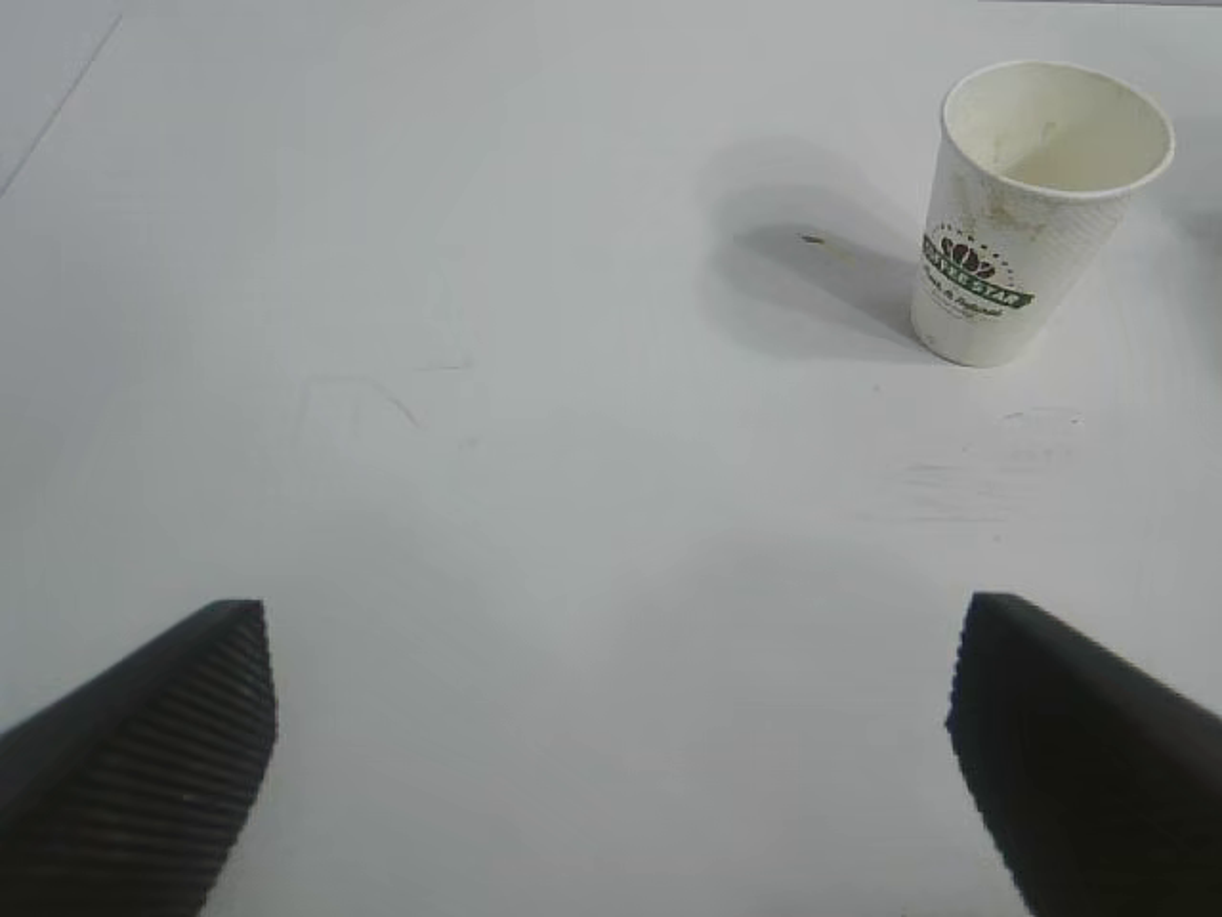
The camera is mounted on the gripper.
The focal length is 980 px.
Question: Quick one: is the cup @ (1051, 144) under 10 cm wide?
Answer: yes

